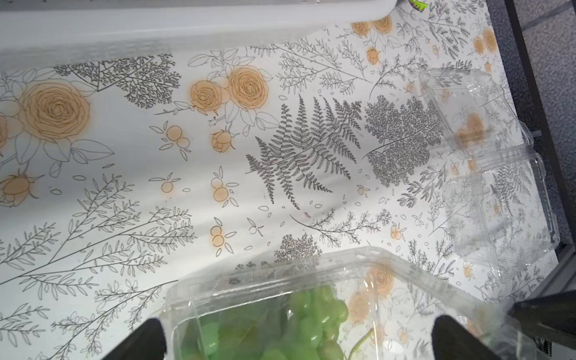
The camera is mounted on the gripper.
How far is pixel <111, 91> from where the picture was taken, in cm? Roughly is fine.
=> 21
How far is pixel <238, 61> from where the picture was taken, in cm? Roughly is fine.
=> 26
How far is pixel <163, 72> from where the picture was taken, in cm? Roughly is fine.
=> 23
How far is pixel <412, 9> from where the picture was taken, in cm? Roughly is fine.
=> 38
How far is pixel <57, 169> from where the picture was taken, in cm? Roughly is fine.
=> 20
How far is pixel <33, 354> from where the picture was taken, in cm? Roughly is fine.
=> 18
